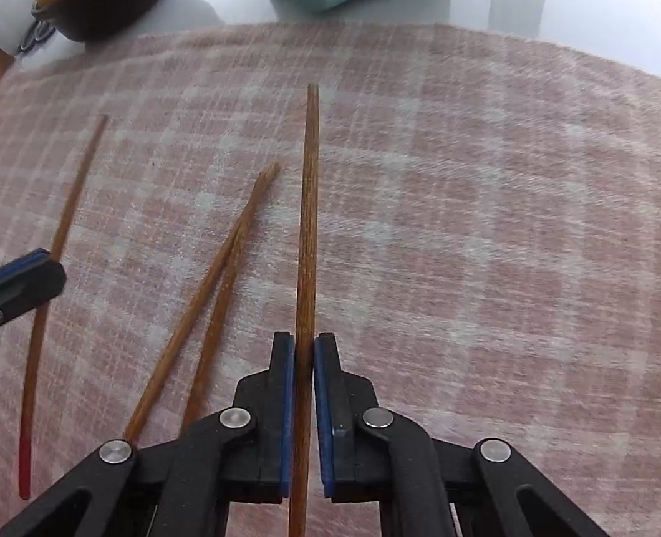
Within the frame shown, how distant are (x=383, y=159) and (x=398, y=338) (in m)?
0.088

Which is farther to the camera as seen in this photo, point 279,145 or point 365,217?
point 279,145

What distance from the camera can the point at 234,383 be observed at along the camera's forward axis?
0.172m

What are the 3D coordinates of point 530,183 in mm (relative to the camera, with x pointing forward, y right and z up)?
(169, 100, 40)

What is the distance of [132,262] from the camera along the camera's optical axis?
203mm

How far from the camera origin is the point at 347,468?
0.071 meters

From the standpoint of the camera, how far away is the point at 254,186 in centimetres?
19.8

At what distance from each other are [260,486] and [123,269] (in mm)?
179

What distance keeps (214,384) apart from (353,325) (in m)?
0.072

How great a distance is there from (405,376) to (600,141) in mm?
163

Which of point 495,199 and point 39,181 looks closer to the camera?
point 495,199

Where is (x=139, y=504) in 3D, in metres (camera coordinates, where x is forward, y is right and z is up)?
(0.061, -0.038, -0.050)

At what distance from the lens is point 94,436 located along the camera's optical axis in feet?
0.583

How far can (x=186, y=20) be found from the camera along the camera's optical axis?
26.8 cm

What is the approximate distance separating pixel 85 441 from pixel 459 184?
0.251m

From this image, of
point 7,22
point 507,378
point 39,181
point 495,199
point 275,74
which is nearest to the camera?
point 507,378

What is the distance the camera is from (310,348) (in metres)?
0.120

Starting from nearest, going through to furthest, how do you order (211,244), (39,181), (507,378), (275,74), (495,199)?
(507,378), (495,199), (211,244), (275,74), (39,181)

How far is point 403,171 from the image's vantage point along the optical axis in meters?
0.184

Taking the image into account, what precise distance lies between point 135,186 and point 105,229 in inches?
1.35

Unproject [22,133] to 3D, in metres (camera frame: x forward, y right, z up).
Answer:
(0.280, -0.313, 0.134)

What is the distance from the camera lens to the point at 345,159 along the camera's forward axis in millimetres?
192

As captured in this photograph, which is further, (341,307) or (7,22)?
(7,22)
